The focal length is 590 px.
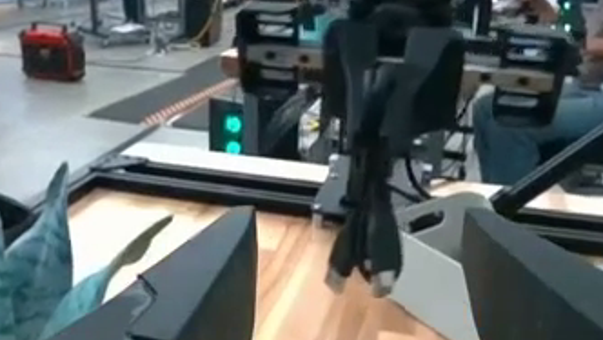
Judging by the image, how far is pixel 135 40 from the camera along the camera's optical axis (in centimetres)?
570.6

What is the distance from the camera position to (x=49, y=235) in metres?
0.313

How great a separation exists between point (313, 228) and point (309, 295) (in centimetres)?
14.8

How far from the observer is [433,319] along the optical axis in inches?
21.70

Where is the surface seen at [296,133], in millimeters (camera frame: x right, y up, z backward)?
(-17, 152, -2421)

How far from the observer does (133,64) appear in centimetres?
522.6

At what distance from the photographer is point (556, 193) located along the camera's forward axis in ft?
2.672

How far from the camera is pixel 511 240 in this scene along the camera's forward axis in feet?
0.294

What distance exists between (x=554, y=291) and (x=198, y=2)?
18.829 feet

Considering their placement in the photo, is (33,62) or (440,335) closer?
(440,335)

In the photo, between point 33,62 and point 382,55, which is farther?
point 33,62

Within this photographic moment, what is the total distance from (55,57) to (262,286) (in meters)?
4.567

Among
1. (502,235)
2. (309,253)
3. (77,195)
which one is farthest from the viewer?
(77,195)

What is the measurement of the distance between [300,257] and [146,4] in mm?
5534

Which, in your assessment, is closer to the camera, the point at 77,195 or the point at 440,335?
the point at 440,335

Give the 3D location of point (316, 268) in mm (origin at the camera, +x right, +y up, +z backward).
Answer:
(17, -106, -651)

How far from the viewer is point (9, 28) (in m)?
5.582

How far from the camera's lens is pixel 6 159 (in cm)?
316.7

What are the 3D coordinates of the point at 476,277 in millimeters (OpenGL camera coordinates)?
(29, -18, -98)

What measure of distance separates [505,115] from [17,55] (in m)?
5.802

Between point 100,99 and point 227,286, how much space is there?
4.500m

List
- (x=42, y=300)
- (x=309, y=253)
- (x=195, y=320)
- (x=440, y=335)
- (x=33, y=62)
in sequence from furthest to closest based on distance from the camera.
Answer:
(x=33, y=62), (x=309, y=253), (x=440, y=335), (x=42, y=300), (x=195, y=320)

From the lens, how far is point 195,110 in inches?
158.95
